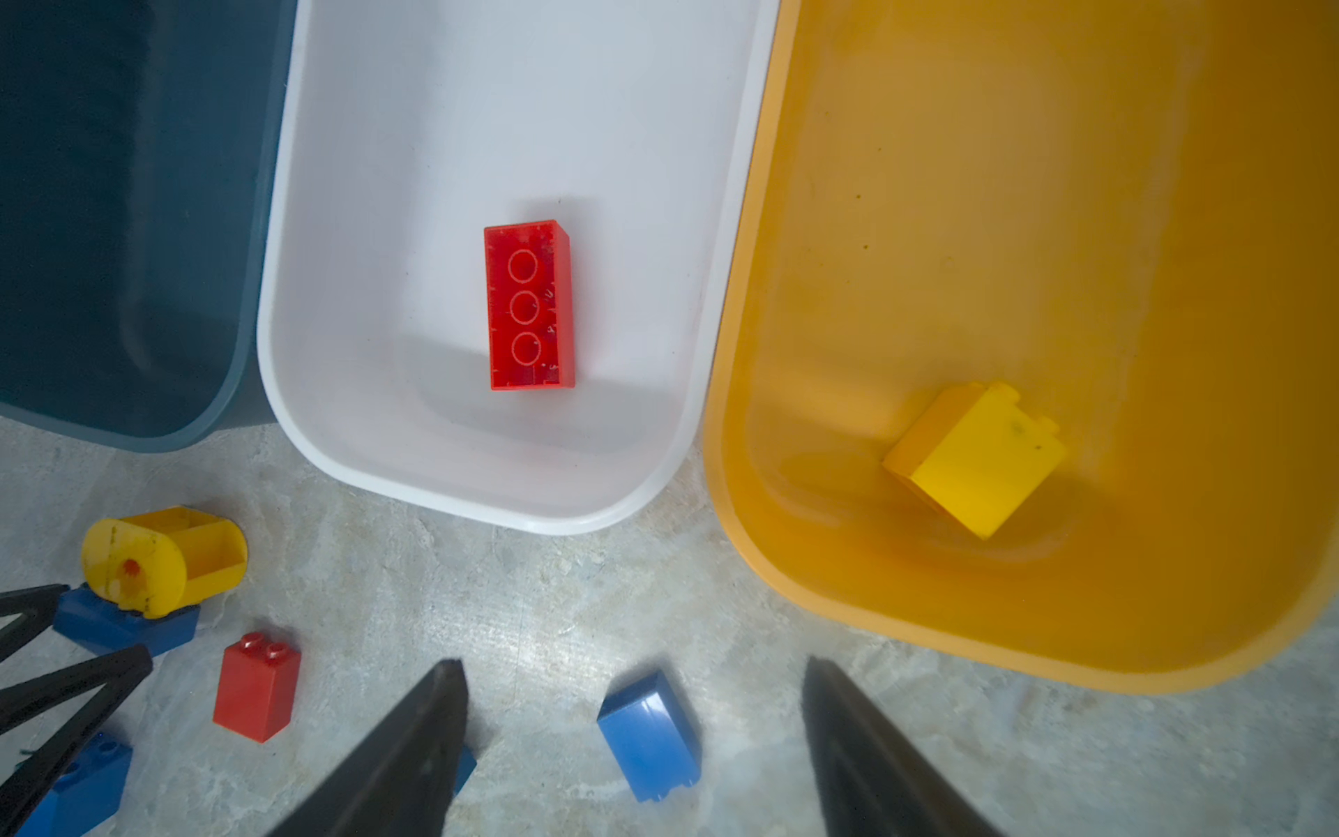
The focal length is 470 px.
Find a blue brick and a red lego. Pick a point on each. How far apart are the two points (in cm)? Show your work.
Blue brick: pixel (644, 722), depth ≈ 20.2 cm
Red lego: pixel (527, 251), depth ≈ 19.5 cm
Offset across the image ≈ 19.3 cm
Depth offset = 20.2 − 19.5 = 0.7 cm
Total distance = √(offset across the image² + depth offset²) = √(19.3² + 0.7²) = 19.3 cm
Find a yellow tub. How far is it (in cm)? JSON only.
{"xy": [1043, 196], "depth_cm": 18.0}
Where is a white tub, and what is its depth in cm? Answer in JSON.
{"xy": [471, 114], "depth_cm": 21.9}
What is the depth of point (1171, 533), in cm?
15.2
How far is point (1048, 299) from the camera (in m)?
0.181
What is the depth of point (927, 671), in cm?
19.6
